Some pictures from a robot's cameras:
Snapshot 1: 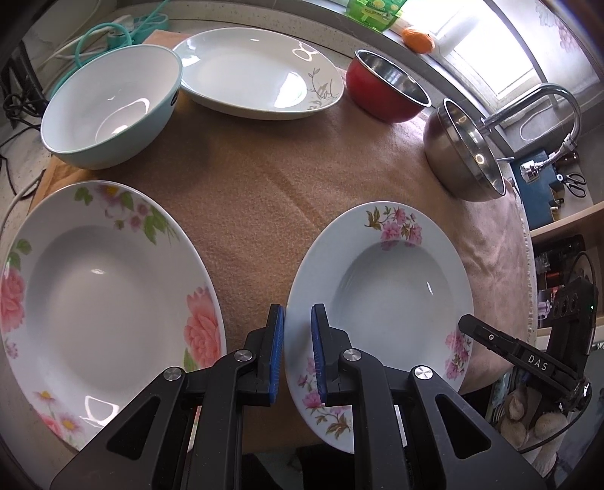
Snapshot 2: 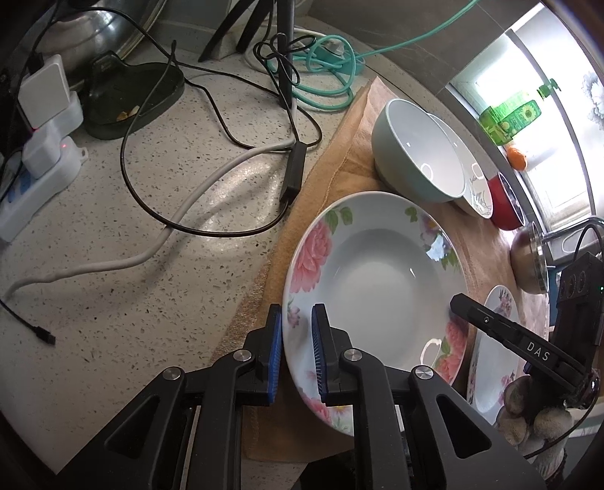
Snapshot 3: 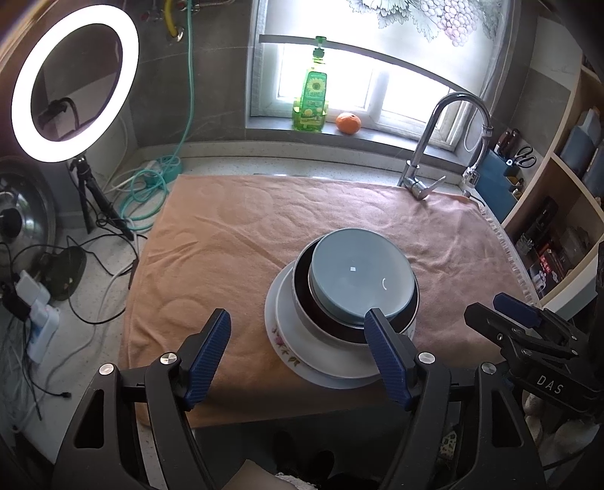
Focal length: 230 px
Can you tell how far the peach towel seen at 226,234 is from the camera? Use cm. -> approximately 38.7 centimeters
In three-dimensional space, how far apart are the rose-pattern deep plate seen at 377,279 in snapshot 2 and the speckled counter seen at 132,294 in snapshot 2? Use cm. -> approximately 19.0 centimeters
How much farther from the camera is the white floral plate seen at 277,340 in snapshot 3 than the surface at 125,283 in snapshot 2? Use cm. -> 12.7 centimeters
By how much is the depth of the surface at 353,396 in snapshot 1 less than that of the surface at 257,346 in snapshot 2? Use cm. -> 2.2 centimeters
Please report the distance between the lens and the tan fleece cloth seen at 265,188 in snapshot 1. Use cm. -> approximately 16.8 centimeters
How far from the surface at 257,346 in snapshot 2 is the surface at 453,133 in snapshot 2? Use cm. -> approximately 42.1 centimeters
